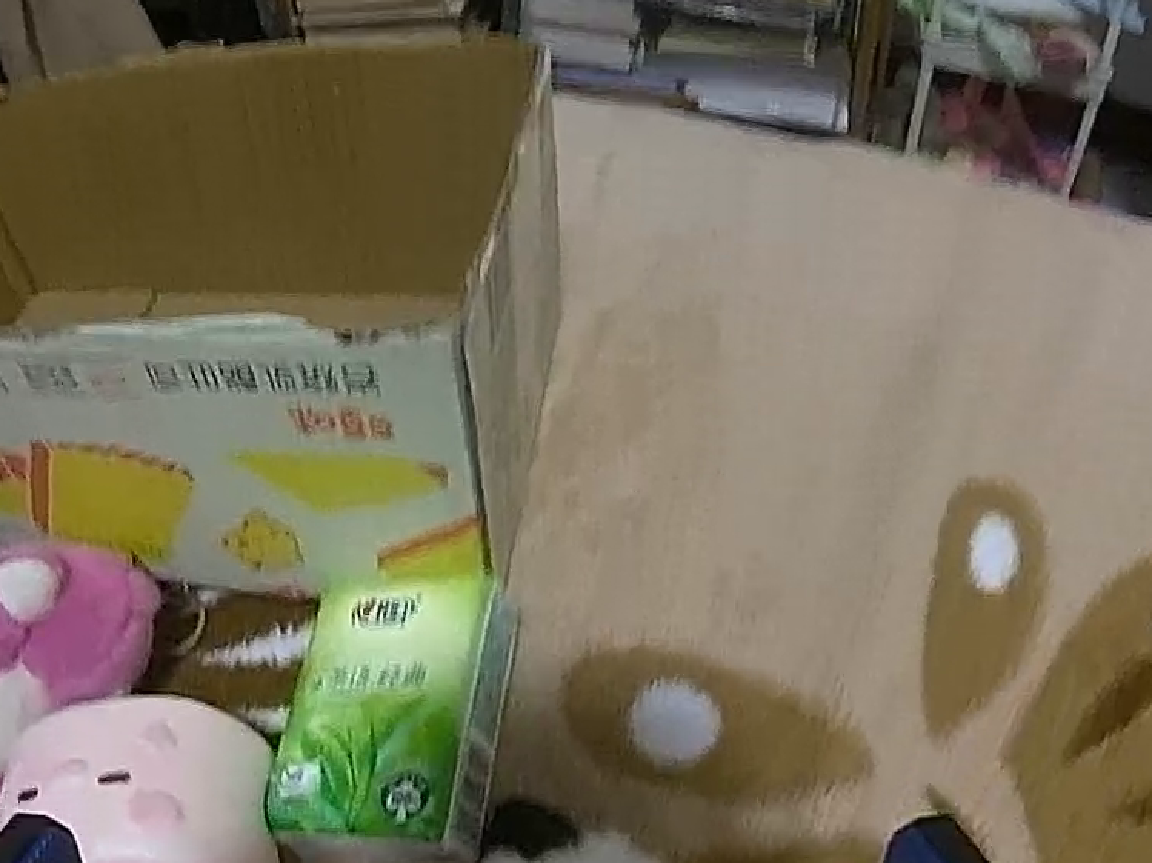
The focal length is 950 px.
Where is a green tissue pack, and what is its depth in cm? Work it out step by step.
Location: (397, 716)
Edge pixels: (367, 859), (414, 579)
Apparent span = √((414 - 367)² + (859 - 579)²) = 284 px
Real span ≈ 7.6 cm
Distance from the camera = focal length · real span / apparent span = 950 · 7.6 / 284 = 25.4 cm
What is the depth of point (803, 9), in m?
0.895
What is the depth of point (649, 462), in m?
0.317
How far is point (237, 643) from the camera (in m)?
0.292
